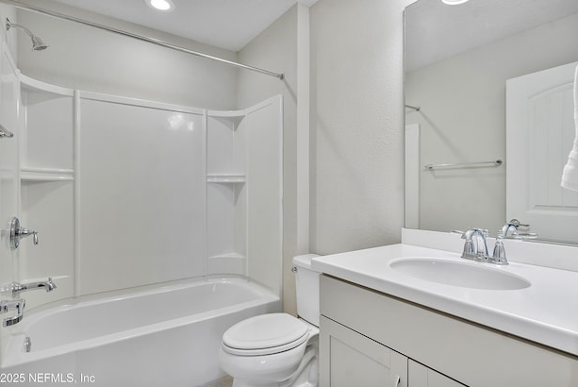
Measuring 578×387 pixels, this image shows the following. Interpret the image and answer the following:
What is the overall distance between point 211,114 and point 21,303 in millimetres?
2078

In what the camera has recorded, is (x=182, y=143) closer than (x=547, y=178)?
No

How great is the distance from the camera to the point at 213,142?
9.03ft

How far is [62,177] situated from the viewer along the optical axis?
6.85ft

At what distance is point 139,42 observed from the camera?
2417 millimetres

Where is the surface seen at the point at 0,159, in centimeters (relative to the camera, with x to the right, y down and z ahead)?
(-113, -13, 122)

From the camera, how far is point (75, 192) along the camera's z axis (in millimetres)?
2151

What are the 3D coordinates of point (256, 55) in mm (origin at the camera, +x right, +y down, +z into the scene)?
(-270, -1164, 2593)

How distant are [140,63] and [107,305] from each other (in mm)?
1831

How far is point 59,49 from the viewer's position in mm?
2132

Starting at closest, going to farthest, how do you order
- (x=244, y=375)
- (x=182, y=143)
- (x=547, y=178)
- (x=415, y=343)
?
(x=415, y=343) < (x=547, y=178) < (x=244, y=375) < (x=182, y=143)

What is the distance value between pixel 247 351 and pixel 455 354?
3.22 feet

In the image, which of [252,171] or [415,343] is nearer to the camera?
[415,343]

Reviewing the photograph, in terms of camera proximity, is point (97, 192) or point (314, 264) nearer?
point (314, 264)

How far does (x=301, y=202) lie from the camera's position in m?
2.13

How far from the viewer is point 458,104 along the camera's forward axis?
1336 mm

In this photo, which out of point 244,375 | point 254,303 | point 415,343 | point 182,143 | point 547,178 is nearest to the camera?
point 415,343

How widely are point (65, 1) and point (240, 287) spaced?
242cm

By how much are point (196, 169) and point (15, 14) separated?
1470 mm

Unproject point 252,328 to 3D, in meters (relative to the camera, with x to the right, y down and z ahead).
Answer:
(-0.20, 0.72, 1.64)

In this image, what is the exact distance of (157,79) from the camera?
2517 millimetres

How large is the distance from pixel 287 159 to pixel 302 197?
0.31m

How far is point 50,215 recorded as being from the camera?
2.07 m
